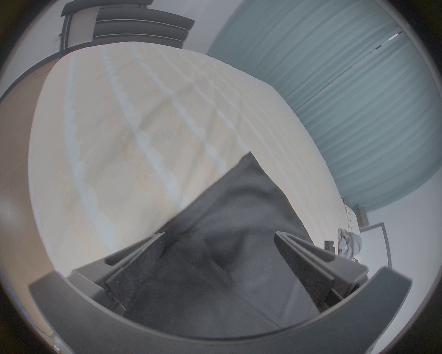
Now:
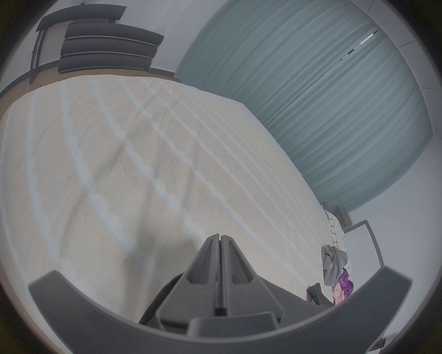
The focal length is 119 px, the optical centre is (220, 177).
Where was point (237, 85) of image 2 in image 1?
[267, 69]
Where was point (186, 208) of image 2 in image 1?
[237, 131]
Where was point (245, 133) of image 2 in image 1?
[276, 108]
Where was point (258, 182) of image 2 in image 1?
[286, 142]
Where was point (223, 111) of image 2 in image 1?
[257, 87]
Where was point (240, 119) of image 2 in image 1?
[271, 97]
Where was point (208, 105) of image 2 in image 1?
[245, 80]
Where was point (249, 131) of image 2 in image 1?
[279, 108]
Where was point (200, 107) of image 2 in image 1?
[239, 79]
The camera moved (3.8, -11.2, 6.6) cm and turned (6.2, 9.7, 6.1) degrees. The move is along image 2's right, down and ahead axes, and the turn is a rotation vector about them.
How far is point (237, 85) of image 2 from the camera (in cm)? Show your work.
Same point in image 1: (267, 69)
Lens distortion: too large to triangulate
Depth ≈ 124.0 cm
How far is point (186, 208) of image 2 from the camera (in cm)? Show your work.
Same point in image 1: (237, 131)
Lens distortion: small
With the camera's turn undone = (237, 131) rotated by (-6.2, -9.7, -6.1) degrees = (212, 145)
Disparity in y = 145 − 208 = -63 px
Pixels from centre = 145 − 177 = -32 px
Depth = (focal length × move down − pixels from centre × move ahead) ÷ disparity = (119 × (-11.2) − (-32) × 6.6) ÷ (-63) = (-1332.8 − (-211.2)) ÷ (-63) = -1121.6 ÷ (-63) = 17.8 cm
